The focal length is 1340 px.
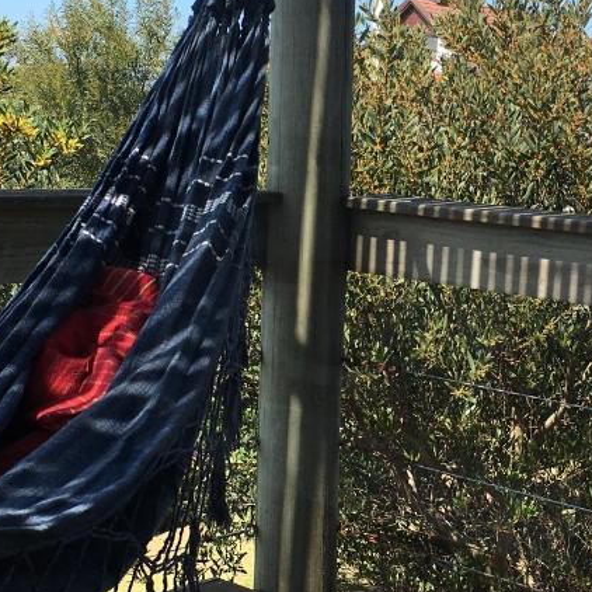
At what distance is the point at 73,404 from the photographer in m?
1.68

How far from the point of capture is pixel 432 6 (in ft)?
8.55

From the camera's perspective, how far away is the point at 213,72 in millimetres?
1933

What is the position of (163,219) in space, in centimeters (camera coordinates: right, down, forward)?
(-19, -11, 189)

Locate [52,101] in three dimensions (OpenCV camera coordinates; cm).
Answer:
(-49, -39, 274)

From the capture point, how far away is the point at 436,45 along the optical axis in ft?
8.90

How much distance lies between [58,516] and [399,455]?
1549mm

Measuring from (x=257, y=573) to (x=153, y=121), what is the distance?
902 mm

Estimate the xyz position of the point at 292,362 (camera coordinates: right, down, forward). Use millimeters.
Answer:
(-6, 117, 2342)

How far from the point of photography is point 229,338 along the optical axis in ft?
5.84

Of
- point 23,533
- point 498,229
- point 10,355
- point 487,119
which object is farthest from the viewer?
point 487,119

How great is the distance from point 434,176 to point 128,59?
0.65 meters

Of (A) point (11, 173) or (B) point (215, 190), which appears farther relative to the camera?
(A) point (11, 173)

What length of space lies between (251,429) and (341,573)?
1.90ft

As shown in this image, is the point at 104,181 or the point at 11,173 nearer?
the point at 104,181

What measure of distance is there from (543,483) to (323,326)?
701mm

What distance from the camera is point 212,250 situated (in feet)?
5.79

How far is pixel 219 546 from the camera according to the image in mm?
2361

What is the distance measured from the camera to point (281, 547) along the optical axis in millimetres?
2385

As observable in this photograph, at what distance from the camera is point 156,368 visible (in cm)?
161

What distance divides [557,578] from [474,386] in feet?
1.34

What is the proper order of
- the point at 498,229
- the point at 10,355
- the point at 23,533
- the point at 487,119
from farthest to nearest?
the point at 487,119 > the point at 498,229 > the point at 10,355 > the point at 23,533
